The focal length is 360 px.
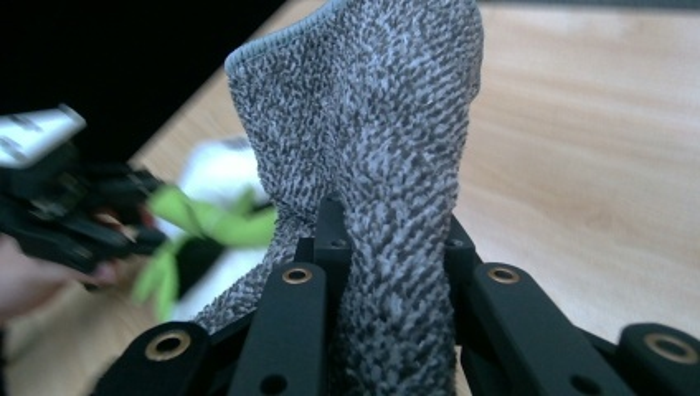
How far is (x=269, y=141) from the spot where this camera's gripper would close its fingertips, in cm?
5.2

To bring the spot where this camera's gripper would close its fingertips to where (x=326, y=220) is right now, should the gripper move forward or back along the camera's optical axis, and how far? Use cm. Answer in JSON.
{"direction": "back", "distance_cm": 1.9}

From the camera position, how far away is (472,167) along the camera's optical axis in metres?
0.273

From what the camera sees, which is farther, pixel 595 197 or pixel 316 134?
pixel 595 197

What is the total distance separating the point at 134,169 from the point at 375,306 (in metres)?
0.312

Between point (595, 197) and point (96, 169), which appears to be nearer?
point (595, 197)

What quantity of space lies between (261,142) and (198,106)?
429mm

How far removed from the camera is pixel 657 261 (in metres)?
0.195

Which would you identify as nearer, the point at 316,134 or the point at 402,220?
the point at 402,220

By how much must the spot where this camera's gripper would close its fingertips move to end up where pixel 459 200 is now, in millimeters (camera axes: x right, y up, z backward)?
(73, 7, -151)

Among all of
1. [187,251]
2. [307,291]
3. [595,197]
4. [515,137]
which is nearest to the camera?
[307,291]

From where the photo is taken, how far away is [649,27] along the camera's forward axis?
27.5 cm

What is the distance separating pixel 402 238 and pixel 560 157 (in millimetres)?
224

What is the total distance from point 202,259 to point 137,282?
23.3 cm

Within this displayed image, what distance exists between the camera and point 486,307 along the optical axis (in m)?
0.065

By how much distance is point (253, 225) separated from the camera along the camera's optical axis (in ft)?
0.598

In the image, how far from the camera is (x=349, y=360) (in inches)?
2.87

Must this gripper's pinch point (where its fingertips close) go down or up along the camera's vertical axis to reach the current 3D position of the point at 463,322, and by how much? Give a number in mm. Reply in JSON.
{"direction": "down", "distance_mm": 18}

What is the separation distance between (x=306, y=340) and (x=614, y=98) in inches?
11.68

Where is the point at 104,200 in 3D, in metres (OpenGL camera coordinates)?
(-0.197, -0.001, -0.288)

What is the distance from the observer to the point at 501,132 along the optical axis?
0.915ft

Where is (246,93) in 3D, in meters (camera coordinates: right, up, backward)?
(-0.038, 0.040, -0.134)

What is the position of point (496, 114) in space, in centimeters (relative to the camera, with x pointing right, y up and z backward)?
(12.0, 6.9, -29.0)

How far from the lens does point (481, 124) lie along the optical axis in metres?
0.291

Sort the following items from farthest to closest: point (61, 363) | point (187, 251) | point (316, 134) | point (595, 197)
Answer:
point (61, 363)
point (595, 197)
point (187, 251)
point (316, 134)

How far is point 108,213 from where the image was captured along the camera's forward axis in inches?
11.65

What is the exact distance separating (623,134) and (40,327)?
1.873 feet
